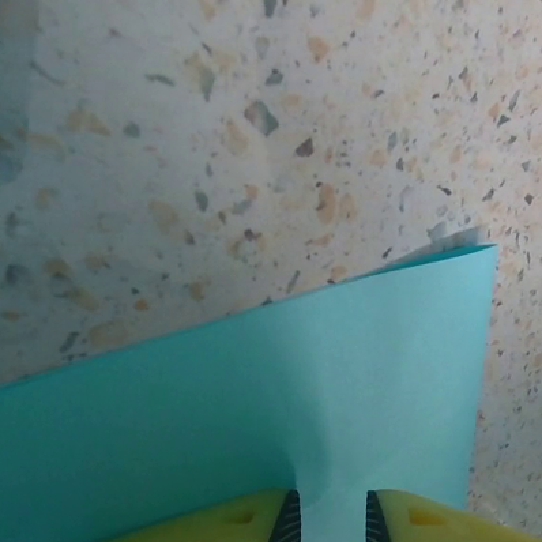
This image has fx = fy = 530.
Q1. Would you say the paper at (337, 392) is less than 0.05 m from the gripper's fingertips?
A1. yes

